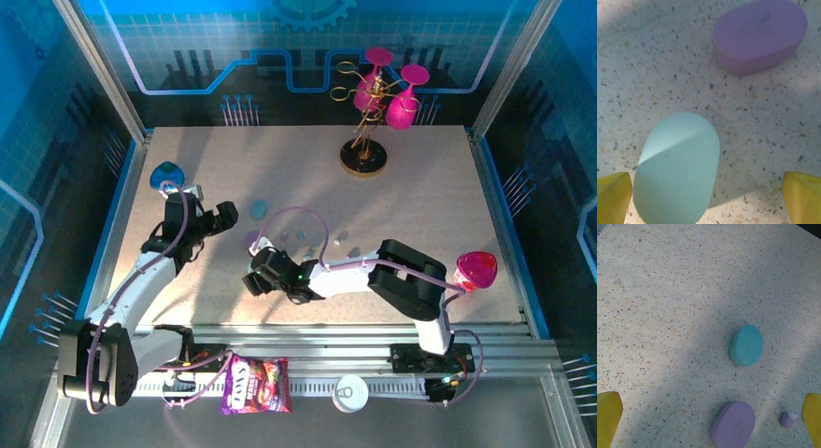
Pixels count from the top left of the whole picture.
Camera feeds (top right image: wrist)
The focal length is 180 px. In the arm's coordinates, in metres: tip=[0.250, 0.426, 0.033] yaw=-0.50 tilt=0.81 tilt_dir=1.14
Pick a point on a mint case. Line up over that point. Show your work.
Mint case: pixel (677, 168)
Where the gripper would land: (706, 181)
Gap right in the image ≈ -0.014 m
Gap up in the image ≈ 0.006 m
Image right, in the arm's axes = (cos(yaw), sin(yaw)) = (cos(-0.50), sin(-0.50)) = (0.878, -0.479)
Image up, in the arm's axes = (-sin(yaw), cos(yaw)) = (0.479, 0.878)
Move = gap right × image right + gap up × image up = -0.014 × (0.878, -0.479) + 0.006 × (0.479, 0.878) = (-0.009, 0.012) m
Target = tip + move = (0.250, 0.426) + (-0.009, 0.012) = (0.241, 0.438) m
Distance to move = √((-0.009)² + 0.012²) = 0.015 m
Already lined up (within 0.02 m)? 0.015 < 0.02, so yes
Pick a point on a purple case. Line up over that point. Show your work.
Purple case: pixel (760, 35)
Where the gripper would land: (706, 181)
Gap right in the image ≈ 0.034 m
Gap up in the image ≈ 0.081 m
Image right, in the arm's axes = (cos(yaw), sin(yaw)) = (cos(-0.50), sin(-0.50)) = (0.878, -0.479)
Image up, in the arm's axes = (-sin(yaw), cos(yaw)) = (0.479, 0.878)
Move = gap right × image right + gap up × image up = 0.034 × (0.878, -0.479) + 0.081 × (0.479, 0.878) = (0.069, 0.055) m
Target = tip + move = (0.250, 0.426) + (0.069, 0.055) = (0.319, 0.481) m
Distance to move = √(0.069² + 0.055²) = 0.088 m
Already lined up (within 0.02 m)? 0.088 ≥ 0.02, so no
